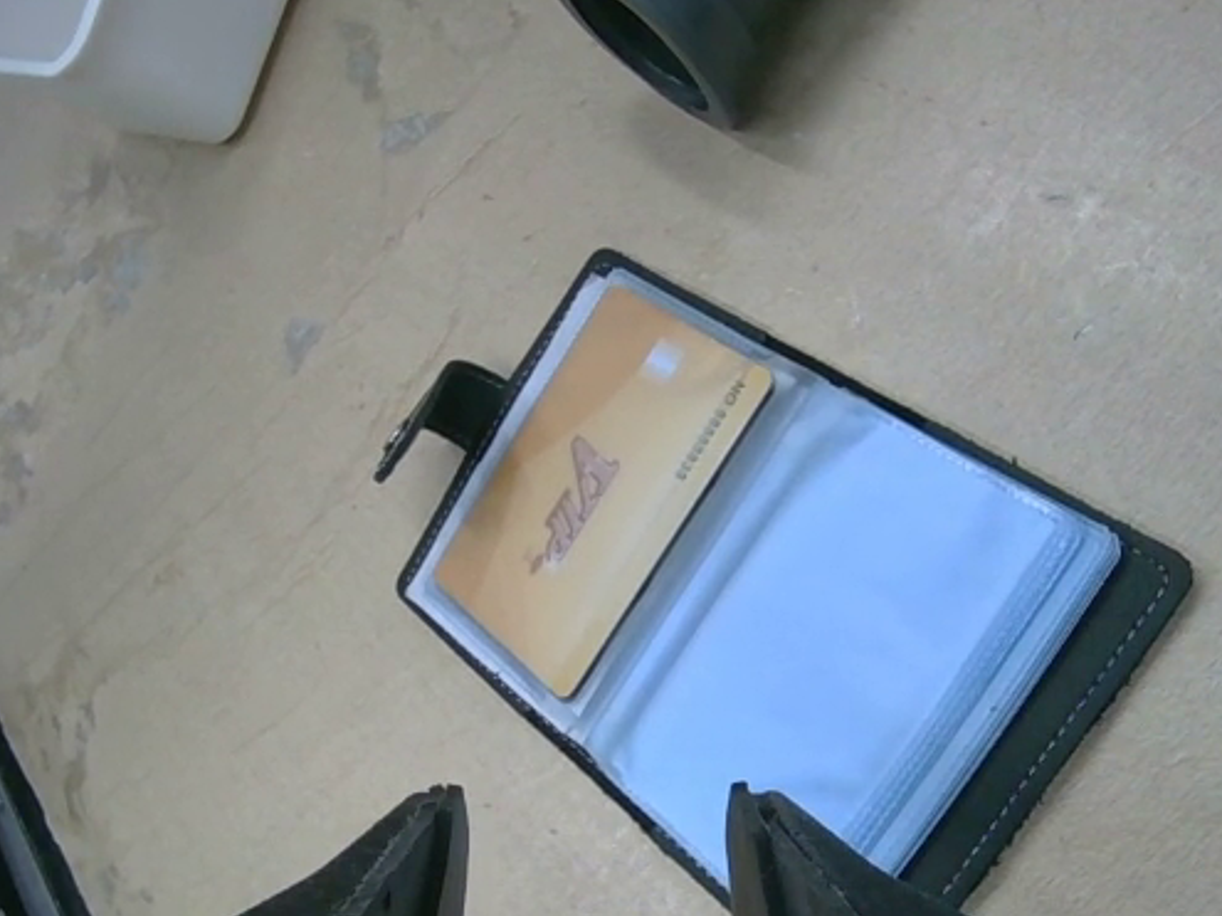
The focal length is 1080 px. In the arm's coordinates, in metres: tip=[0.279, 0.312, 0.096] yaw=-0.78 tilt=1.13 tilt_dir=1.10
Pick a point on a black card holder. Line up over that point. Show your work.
Black card holder: at (472, 393)
Going straight down, the gripper lands at: (819, 782)
Gap right in the image ≈ -0.085 m
Gap up in the image ≈ 0.099 m
Image right, in the arm's axes = (cos(yaw), sin(yaw)) = (cos(-0.78), sin(-0.78)) = (0.711, -0.703)
Image up, in the arm's axes = (-sin(yaw), cos(yaw)) = (0.703, 0.711)
Move = gap right * image right + gap up * image up = -0.085 * (0.711, -0.703) + 0.099 * (0.703, 0.711) = (0.009, 0.130) m
Goal = tip + move = (0.279, 0.312) + (0.009, 0.130) = (0.288, 0.442) m
Length of the move = sqrt(0.009^2 + 0.130^2) = 0.130 m
Lined up before the move (within 0.02 m)? 0.130 >= 0.02, so no
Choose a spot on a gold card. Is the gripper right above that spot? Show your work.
Gold card: at (648, 406)
Going straight down, the gripper lands at: (819, 782)
Gap right in the image ≈ -0.034 m
Gap up in the image ≈ 0.084 m
Image right, in the arm's axes = (cos(yaw), sin(yaw)) = (cos(-0.78), sin(-0.78)) = (0.711, -0.703)
Image up, in the arm's axes = (-sin(yaw), cos(yaw)) = (0.703, 0.711)
Move = gap right * image right + gap up * image up = -0.034 * (0.711, -0.703) + 0.084 * (0.703, 0.711) = (0.035, 0.084) m
Goal = tip + move = (0.279, 0.312) + (0.035, 0.084) = (0.314, 0.396) m
Length of the move = sqrt(0.035^2 + 0.084^2) = 0.091 m
Lined up (within 0.02 m)? 0.091 >= 0.02, so no
